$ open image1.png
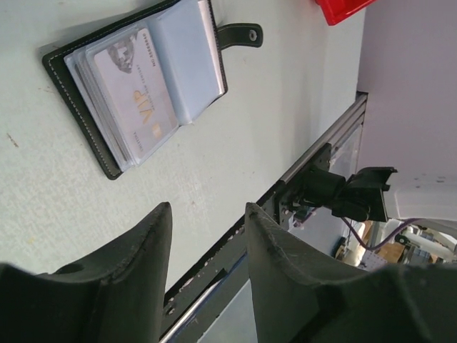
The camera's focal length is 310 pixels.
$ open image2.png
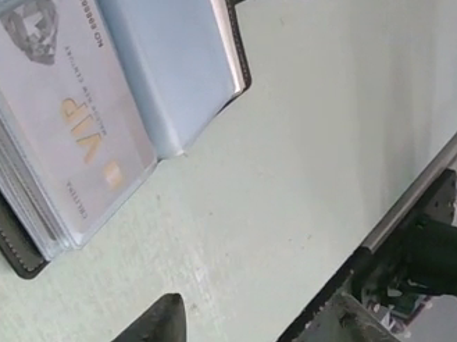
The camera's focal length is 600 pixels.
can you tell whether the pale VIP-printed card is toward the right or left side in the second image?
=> Left.
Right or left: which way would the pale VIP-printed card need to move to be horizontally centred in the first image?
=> Right.
